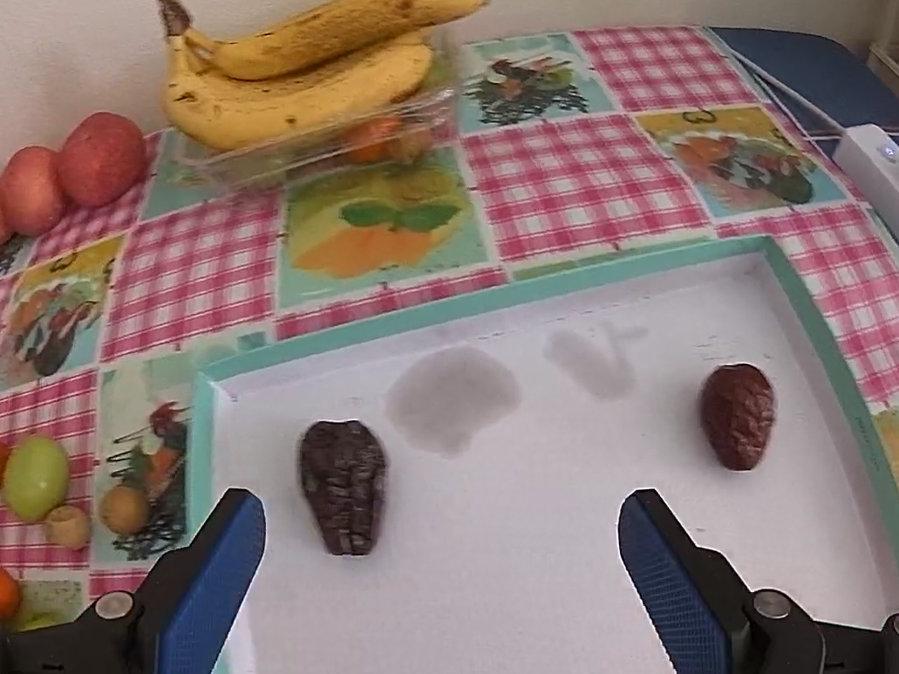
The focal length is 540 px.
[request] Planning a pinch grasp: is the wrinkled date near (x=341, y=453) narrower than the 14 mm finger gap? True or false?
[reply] false
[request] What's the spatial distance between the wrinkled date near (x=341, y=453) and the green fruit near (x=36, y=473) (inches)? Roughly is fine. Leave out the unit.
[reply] 7
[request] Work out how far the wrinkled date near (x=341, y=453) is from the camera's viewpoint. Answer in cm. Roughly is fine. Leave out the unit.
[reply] 20
